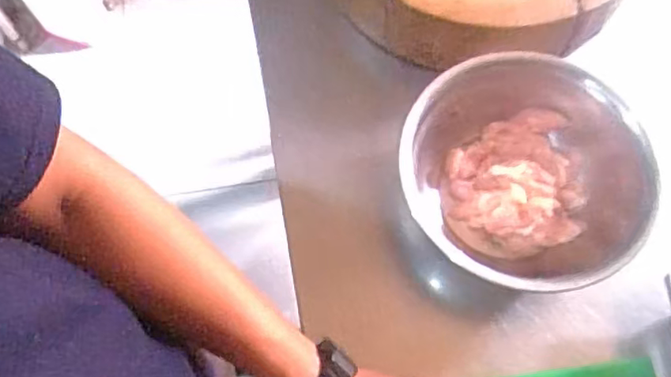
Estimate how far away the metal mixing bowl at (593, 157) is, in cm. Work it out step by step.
Edges: (398, 172), (660, 174)
True size ≈ 25.8 cm
Size in pixels = √((660 - 398)² + (174 - 172)²) = 262 px
Focal length ≈ 590 px
Distance = focal length × true size / size in pixels = 590 × 25.8 / 262 = 58.1 cm
